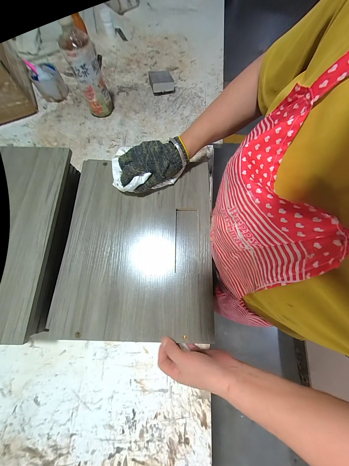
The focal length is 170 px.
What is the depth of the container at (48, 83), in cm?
51.7
